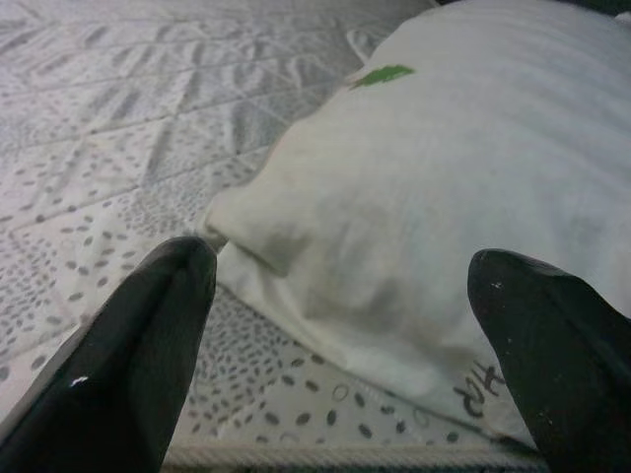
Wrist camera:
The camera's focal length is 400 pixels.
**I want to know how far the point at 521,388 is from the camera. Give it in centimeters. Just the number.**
8.1

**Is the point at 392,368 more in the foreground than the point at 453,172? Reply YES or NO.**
NO.

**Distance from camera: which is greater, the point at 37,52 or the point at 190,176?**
point at 37,52

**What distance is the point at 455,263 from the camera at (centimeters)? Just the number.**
19.5

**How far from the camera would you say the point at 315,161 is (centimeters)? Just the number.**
23.5

